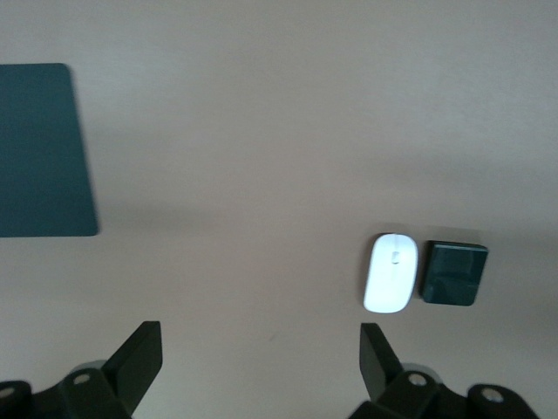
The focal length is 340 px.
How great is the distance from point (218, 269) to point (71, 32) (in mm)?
323

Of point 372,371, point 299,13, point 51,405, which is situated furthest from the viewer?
point 299,13

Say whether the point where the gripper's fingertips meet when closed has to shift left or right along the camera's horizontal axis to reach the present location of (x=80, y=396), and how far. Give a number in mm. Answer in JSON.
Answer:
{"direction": "left", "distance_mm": 47}

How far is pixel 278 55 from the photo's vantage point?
14.92 inches

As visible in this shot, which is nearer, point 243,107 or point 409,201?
point 243,107

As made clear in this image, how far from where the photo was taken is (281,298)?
1.522 ft

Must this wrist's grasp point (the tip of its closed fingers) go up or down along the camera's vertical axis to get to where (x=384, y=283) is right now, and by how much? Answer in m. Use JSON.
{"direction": "down", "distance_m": 0.027}

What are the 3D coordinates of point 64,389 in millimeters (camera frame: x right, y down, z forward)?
(-65, 52, 99)

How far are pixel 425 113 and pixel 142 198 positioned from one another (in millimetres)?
360

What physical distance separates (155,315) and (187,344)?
6.3cm

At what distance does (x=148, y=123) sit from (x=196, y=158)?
0.225ft

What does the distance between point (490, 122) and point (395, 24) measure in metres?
0.162

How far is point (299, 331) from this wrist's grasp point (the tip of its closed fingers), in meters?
0.333

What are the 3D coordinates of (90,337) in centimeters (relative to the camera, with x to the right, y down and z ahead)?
(-27.6, 17.9, 48.3)

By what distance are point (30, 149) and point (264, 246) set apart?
0.309 metres

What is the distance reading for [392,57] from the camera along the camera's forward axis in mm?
379

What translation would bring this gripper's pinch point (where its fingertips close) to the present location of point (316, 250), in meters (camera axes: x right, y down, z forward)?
(0.055, -0.013, 0.280)

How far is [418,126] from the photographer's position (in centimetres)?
40.0

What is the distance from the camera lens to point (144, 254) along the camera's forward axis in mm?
446

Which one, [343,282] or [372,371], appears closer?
[372,371]

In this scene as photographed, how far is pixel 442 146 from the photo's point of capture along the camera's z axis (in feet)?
1.336

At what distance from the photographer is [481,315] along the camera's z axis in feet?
1.546

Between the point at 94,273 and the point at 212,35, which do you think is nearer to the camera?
the point at 212,35

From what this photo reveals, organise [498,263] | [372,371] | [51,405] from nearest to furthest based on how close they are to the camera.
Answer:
1. [51,405]
2. [372,371]
3. [498,263]

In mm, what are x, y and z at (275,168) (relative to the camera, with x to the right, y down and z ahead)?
(-8, -54, 415)

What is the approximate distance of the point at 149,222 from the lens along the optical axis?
1.423ft

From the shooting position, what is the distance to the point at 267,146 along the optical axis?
407 mm
